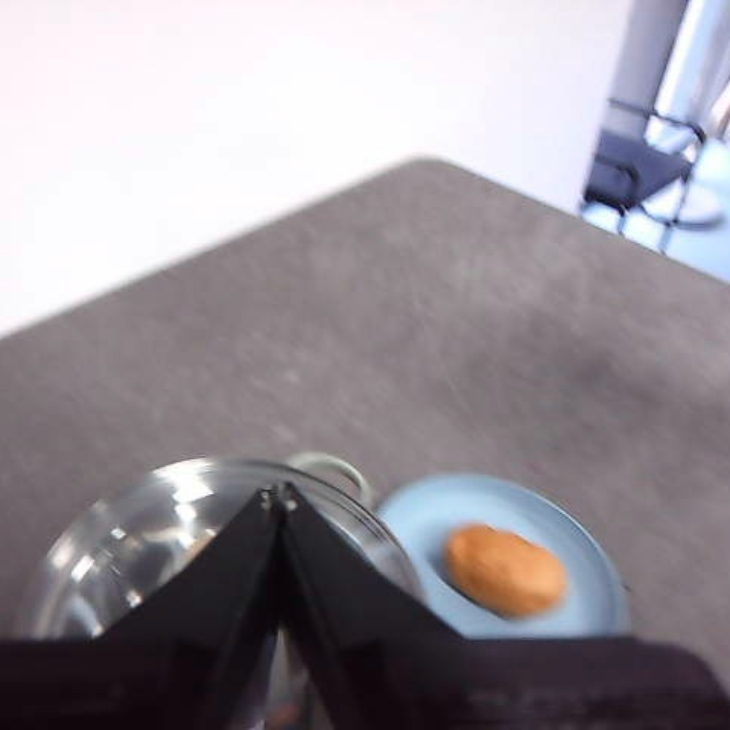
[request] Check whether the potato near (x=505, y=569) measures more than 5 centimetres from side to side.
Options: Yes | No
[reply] Yes
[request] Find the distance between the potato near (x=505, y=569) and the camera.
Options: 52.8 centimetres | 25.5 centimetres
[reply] 52.8 centimetres
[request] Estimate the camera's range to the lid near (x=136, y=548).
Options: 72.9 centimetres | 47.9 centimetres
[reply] 47.9 centimetres
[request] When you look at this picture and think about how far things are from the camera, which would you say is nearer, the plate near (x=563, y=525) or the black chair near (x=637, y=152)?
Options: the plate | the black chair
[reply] the plate
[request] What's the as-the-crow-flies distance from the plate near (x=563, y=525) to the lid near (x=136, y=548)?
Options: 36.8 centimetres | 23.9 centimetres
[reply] 36.8 centimetres
